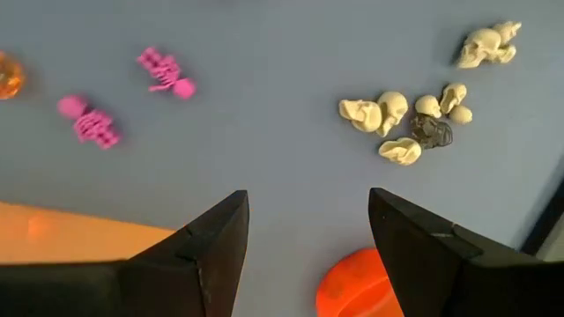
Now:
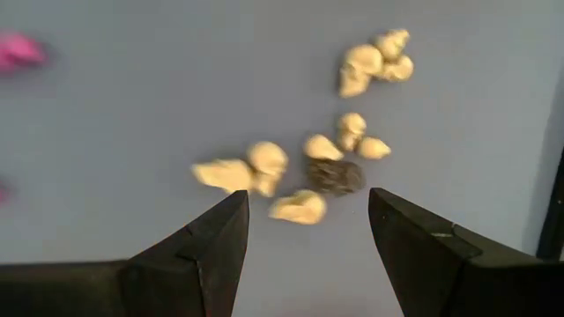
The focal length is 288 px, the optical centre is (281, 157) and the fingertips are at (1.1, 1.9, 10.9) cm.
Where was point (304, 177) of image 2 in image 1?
[406, 128]
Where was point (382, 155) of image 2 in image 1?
[466, 122]
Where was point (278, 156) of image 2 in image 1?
[405, 105]
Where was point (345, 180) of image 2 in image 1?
[436, 136]
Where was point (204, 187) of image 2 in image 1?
[341, 121]
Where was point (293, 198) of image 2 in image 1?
[397, 142]
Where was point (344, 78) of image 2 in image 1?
[464, 53]
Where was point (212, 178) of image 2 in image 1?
[355, 113]
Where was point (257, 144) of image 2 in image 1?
[392, 94]
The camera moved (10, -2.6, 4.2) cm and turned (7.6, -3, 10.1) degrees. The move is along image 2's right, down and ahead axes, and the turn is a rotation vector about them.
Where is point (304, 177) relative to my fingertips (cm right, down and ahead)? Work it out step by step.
Match in image 1: (406, 128)
Lens distortion: small
Corrected for the turn = (406, 128) rotated by (-7.6, 3, -10.1) degrees = (419, 143)
Parallax in x = 419 - 304 = 115 px
Pixels from centre = 419 - 281 = 138 px
Depth = (focal length * move right - pixels from centre * move ahead) / parallax = (288 * 10 - 138 * 4.2) / 115 = (2880 - 579.6) / 115 = 2300.4 / 115 = 20.0 cm
Right of the camera = (x - centre x) * depth / focal length = (304 - 281) * 20.0 / 288 = 1.6 cm
Down from the camera = (y - centre y) * depth / focal length = (177 - 157) * 20.0 / 288 = 1.4 cm
From the fingertips = (right, down, depth) - fingertips = (1.6, 1.4, 20.0) - (1.1, 1.9, 10.9) = (0.5, -0.5, 9.1) cm
Would the fingertips close on that exact spot? no
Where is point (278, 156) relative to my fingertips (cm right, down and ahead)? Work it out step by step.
Match in image 1: (405, 105)
Lens distortion: small
Corrected for the turn = (405, 105) rotated by (-7.6, 3, -10.1) degrees = (413, 121)
Parallax in x = 413 - 278 = 135 px
Pixels from centre = 413 - 281 = 132 px
Depth = (focal length * move right - pixels from centre * move ahead) / parallax = (288 * 10 - 132 * 4.2) / 135 = (2880 - 554.4) / 135 = 2325.6 / 135 = 17.2 cm
Right of the camera = (x - centre x) * depth / focal length = (278 - 281) * 17.2 / 288 = -0.2 cm
Down from the camera = (y - centre y) * depth / focal length = (156 - 157) * 17.2 / 288 = -0.1 cm
From the fingertips = (right, down, depth) - fingertips = (-0.2, -0.1, 17.2) - (1.1, 1.9, 10.9) = (-1.3, -2.0, 6.3) cm
Would the fingertips close on that exact spot? no
